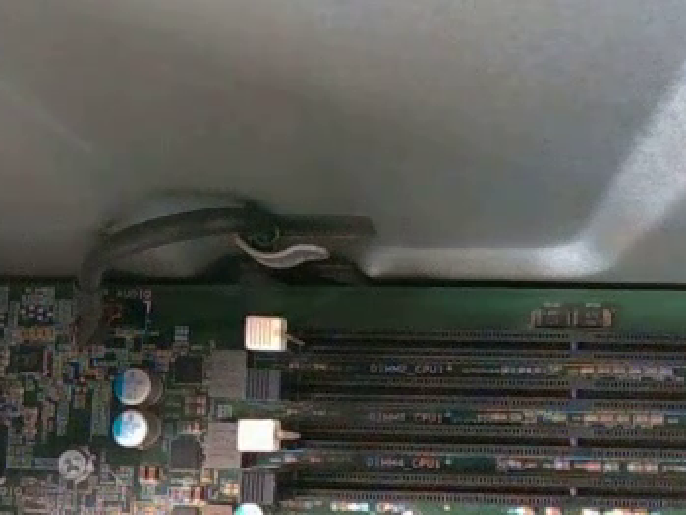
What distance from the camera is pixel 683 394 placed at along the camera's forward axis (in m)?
0.157

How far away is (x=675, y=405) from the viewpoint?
157mm

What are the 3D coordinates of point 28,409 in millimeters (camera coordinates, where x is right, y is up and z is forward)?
(-71, -35, 180)

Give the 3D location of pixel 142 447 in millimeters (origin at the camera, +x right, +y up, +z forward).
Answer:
(-44, -42, 172)

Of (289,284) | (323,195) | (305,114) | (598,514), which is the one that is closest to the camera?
(305,114)

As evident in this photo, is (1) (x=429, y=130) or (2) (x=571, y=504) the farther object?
(2) (x=571, y=504)

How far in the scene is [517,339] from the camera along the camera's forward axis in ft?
0.545

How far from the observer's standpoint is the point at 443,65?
0.085 meters

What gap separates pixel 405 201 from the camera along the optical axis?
5.21 inches

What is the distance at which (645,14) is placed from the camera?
7.3cm

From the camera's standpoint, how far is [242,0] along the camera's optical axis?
0.247 feet

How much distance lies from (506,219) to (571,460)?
0.187 ft

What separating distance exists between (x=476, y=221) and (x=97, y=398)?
96 mm

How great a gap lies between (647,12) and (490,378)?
0.105m

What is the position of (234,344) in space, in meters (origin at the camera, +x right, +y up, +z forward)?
(-0.024, -0.020, 0.175)

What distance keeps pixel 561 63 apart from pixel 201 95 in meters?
0.041

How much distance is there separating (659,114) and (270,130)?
0.049 meters

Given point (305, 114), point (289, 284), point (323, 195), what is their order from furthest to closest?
point (289, 284) → point (323, 195) → point (305, 114)

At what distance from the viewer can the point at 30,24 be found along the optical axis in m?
0.082

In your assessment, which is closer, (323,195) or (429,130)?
(429,130)

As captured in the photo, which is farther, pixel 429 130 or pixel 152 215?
pixel 152 215

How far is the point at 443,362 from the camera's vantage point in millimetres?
168

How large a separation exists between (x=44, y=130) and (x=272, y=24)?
1.69 inches
